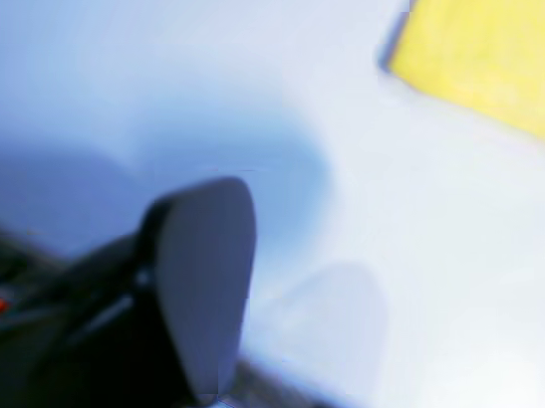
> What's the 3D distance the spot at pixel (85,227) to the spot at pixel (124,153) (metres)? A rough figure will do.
0.02
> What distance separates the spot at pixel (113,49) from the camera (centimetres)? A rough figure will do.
16
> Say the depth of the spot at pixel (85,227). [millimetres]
150
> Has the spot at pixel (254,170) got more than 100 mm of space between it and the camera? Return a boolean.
True
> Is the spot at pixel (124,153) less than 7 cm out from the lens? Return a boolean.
False
